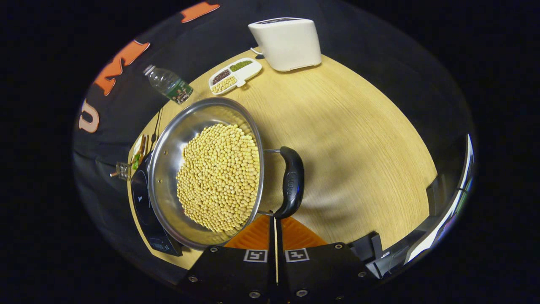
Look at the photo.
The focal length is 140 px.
<question>Work out how far pixel x=249, y=209 is from the camera's viewpoint. Give it in cm.</question>
<answer>Roughly 17 centimetres from the viewpoint.</answer>
<question>Work out how far the pot at x=211, y=173 is from the camera's viewpoint. Give it in cm.</question>
<answer>22 centimetres or so.</answer>
<question>So how far is the pot at x=211, y=173 from pixel x=235, y=251, in cm?</question>
<answer>~18 centimetres</answer>
<question>Pixel x=160, y=137 vs pixel x=235, y=251: is the first one nearer the camera? Answer yes or no.</question>
<answer>no</answer>
<question>Compared with pixel x=225, y=144, is pixel x=194, y=75 farther from the camera? Answer yes or no.</question>
<answer>yes</answer>
<question>How far is pixel x=262, y=231 from pixel x=225, y=144, in cm?</question>
<answer>~17 centimetres</answer>
